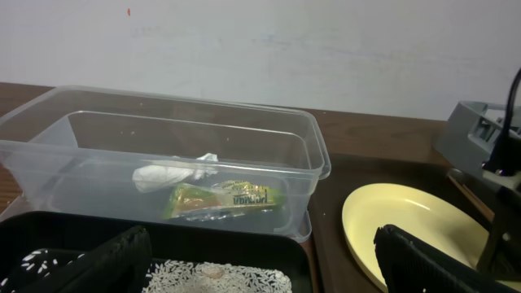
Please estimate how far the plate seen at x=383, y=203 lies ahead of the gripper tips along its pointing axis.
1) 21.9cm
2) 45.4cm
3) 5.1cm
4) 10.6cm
1
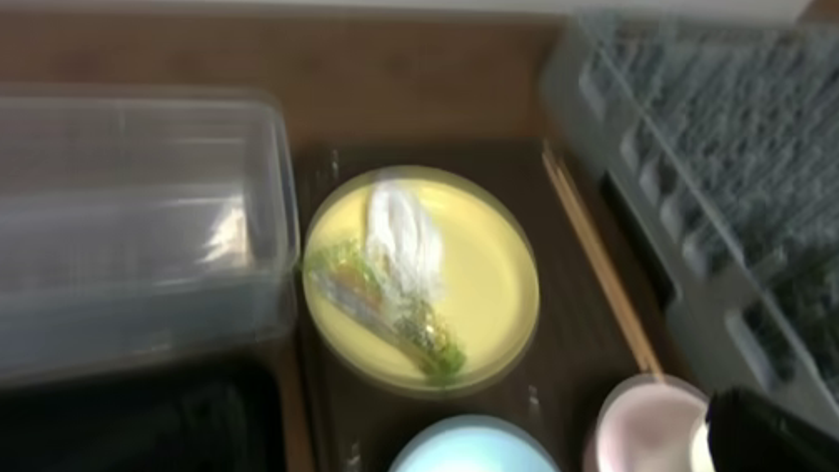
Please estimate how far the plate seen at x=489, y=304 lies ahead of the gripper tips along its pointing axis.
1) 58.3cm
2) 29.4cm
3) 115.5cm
2
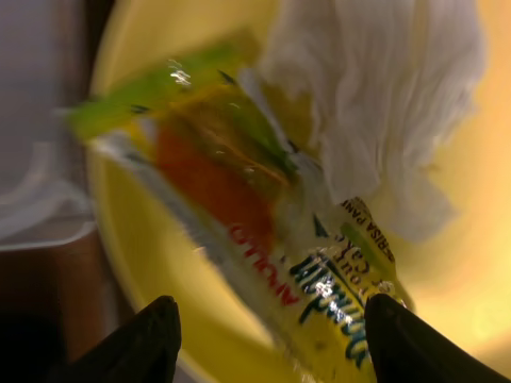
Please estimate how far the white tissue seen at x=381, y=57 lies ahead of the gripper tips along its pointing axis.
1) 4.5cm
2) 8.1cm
1
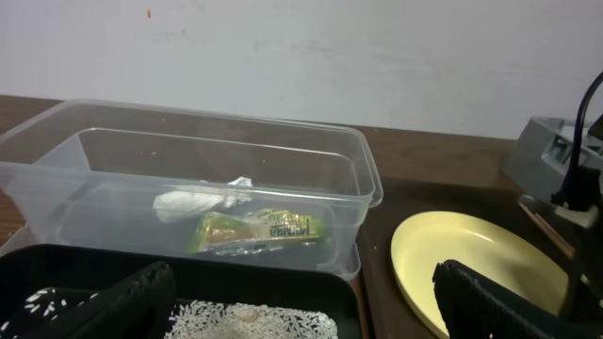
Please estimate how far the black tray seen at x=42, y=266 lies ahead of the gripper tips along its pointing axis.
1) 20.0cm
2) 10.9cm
2
